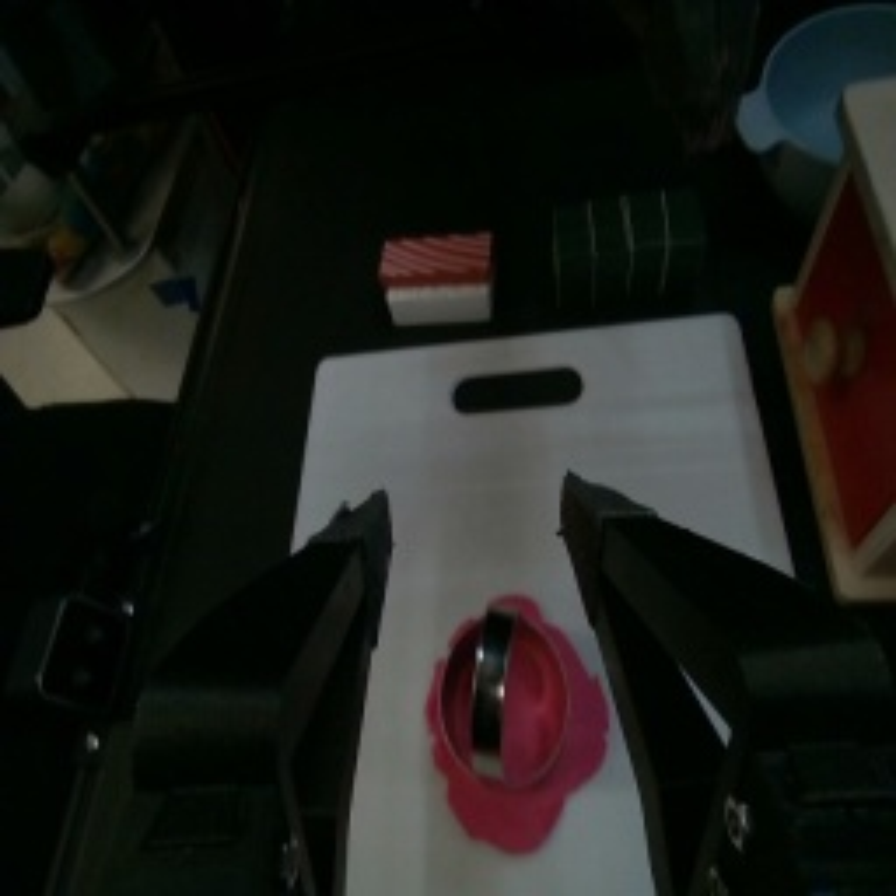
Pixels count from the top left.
Whats the length of the toy sushi roll
a) 14 centimetres b) 6 centimetres c) 9 centimetres
Answer: c
Which one's further back, the pink dough or the toy sushi roll?
a) the toy sushi roll b) the pink dough
Answer: a
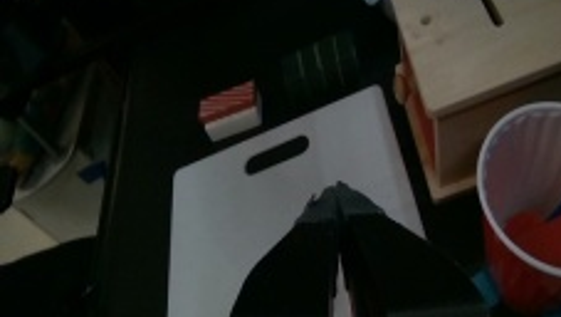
Whats the length of the small red-and-white toy
a) 7 centimetres b) 16 centimetres
Answer: a
